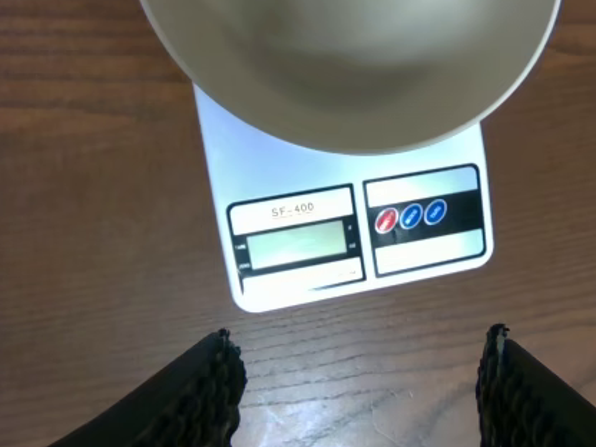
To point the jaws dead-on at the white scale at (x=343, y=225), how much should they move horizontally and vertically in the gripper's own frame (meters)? You'd move 0.011 metres left and 0.054 metres down.
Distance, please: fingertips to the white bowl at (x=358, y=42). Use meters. I estimate 0.182 metres.
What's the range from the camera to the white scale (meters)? Around 0.257 metres.
